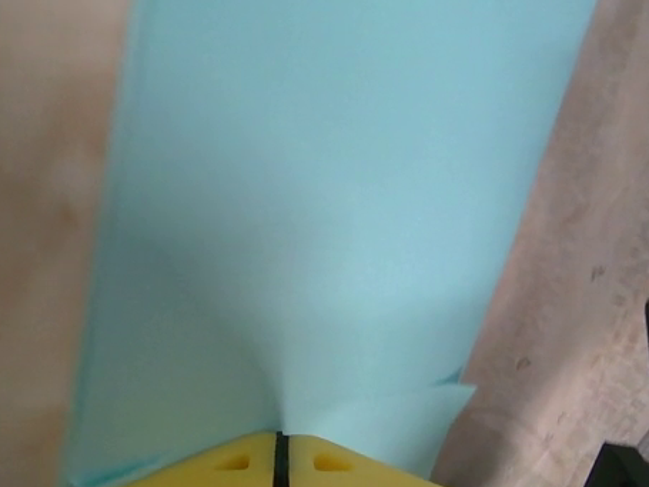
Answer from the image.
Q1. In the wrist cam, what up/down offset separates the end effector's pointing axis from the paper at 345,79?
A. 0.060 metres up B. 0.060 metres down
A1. A

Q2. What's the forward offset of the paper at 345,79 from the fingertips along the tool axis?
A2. 0.012 metres

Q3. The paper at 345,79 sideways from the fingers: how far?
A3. 0.009 metres right

